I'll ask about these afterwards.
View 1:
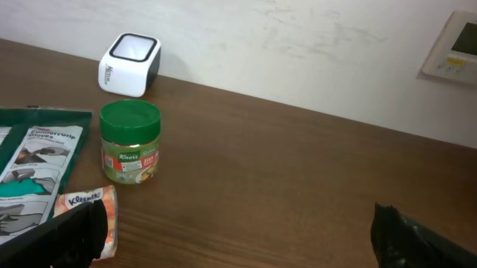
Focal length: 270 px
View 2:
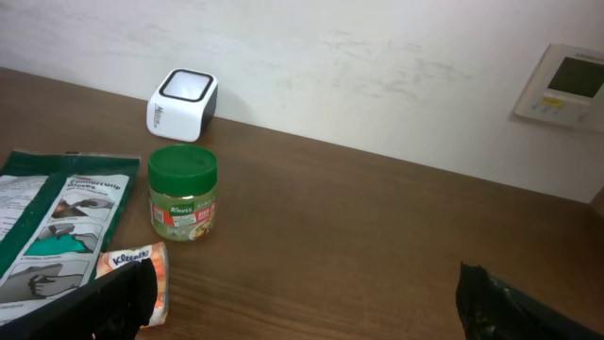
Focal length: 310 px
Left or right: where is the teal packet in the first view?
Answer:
Left
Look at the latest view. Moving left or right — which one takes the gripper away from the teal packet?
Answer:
Right
